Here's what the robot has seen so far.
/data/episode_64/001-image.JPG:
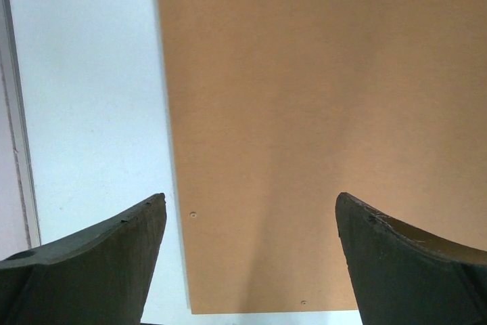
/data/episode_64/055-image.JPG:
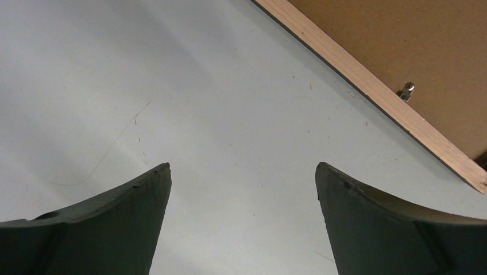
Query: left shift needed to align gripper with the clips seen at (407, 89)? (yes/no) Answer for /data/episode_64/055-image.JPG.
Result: no
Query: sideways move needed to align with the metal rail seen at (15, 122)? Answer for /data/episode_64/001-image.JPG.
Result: 7.6 in left
